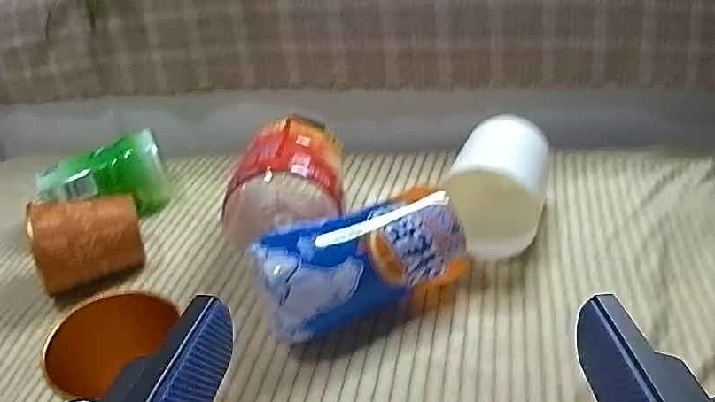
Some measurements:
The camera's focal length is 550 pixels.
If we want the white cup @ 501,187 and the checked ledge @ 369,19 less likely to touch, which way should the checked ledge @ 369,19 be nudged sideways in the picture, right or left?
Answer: left
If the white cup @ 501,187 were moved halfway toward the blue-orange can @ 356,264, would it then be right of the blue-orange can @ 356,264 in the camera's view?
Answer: yes
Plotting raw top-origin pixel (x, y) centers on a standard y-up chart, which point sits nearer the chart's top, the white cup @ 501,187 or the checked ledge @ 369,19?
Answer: the white cup
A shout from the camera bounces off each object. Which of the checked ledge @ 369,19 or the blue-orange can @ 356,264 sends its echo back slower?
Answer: the checked ledge
